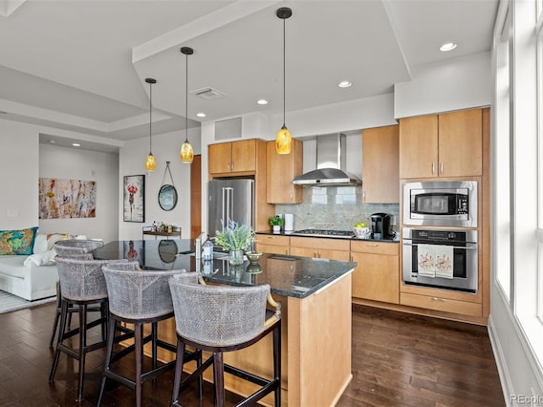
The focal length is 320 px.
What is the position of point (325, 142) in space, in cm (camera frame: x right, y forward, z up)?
(79, 472, 89)

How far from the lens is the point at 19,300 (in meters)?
4.19

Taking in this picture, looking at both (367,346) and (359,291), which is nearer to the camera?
(367,346)

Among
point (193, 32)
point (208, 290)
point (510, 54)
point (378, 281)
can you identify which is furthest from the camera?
point (378, 281)

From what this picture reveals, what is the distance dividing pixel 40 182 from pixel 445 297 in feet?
25.0

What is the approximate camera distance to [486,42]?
312 centimetres

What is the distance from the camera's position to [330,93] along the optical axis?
408 cm

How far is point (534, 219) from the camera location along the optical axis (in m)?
1.94

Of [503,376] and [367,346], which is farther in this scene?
[367,346]

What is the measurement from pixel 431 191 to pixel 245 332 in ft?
9.57

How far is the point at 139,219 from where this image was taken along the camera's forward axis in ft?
23.7

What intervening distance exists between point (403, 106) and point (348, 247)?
1823 mm

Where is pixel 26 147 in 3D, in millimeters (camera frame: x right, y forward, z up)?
(-4555, 5891, 1038)

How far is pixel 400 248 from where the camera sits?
12.6 feet

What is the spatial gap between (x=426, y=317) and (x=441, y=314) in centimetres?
16

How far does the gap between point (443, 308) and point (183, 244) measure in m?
2.97

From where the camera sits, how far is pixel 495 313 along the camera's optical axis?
9.51ft

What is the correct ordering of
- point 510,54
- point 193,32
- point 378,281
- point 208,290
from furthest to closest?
point 378,281
point 193,32
point 510,54
point 208,290

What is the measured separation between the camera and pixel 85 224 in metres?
7.53

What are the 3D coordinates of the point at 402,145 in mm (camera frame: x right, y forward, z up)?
(1552, 3830, 683)

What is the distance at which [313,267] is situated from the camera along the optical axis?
2.29 metres

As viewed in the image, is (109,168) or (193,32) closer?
(193,32)

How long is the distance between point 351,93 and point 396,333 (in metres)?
2.85
